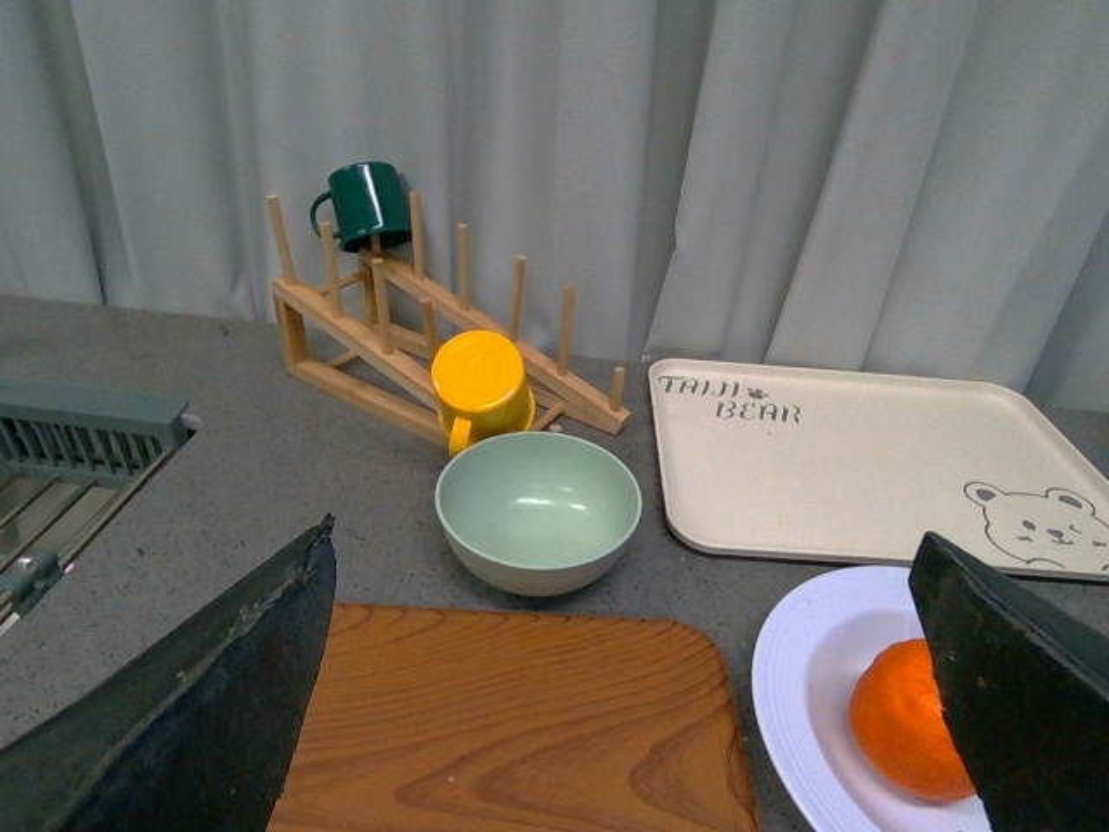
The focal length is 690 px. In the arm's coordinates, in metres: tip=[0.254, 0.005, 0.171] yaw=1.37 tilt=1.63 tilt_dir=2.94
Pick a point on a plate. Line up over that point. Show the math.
Plate: pixel (822, 637)
Where the gripper would land: below the image
Gap right in the image ~ 0.160 m
Gap up in the image ~ 0.233 m
Image right, in the arm's axes = (cos(yaw), sin(yaw)) = (cos(1.37), sin(1.37)) = (0.199, 0.980)
Image up, in the arm's axes = (-sin(yaw), cos(yaw)) = (-0.980, 0.199)
Move = gap right * image right + gap up * image up = 0.160 * (0.199, 0.980) + 0.233 * (-0.980, 0.199) = (-0.197, 0.203) m
New position = tip + move = (0.254, 0.005) + (-0.197, 0.203) = (0.057, 0.208) m
Distance to move = sqrt((-0.197)**2 + 0.203**2) = 0.283 m
Lined up to begin with (within 0.02 m)? 0.283 >= 0.02, so no
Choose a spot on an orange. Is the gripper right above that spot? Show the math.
Orange: pixel (898, 727)
Where the gripper would land: below the image
Gap right in the image ~ 0.170 m
Gap up in the image ~ 0.157 m
Image right, in the arm's axes = (cos(yaw), sin(yaw)) = (cos(1.37), sin(1.37)) = (0.199, 0.980)
Image up, in the arm's axes = (-sin(yaw), cos(yaw)) = (-0.980, 0.199)
Move = gap right * image right + gap up * image up = 0.170 * (0.199, 0.980) + 0.157 * (-0.980, 0.199) = (-0.120, 0.198) m
New position = tip + move = (0.254, 0.005) + (-0.120, 0.198) = (0.134, 0.203) m
Distance to move = sqrt((-0.120)**2 + 0.198**2) = 0.232 m
Lined up (within 0.02 m)? 0.232 >= 0.02, so no
